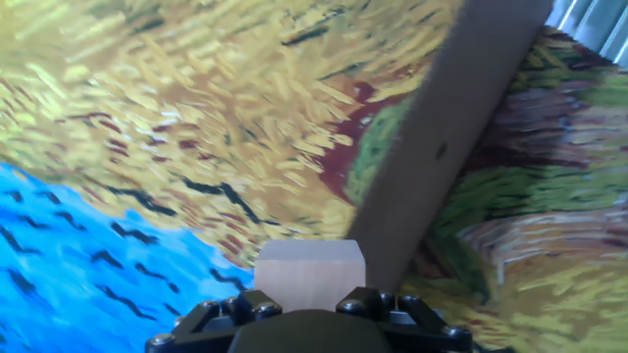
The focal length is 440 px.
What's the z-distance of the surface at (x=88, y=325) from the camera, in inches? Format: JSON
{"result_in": 24.0}

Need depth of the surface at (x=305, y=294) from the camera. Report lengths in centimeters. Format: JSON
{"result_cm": 17.2}

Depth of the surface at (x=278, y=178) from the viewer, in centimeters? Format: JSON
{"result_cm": 57.5}

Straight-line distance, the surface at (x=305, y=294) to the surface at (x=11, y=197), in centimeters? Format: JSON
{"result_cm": 58.5}

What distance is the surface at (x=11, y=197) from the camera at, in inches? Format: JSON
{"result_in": 23.4}

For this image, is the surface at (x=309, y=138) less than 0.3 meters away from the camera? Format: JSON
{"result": false}

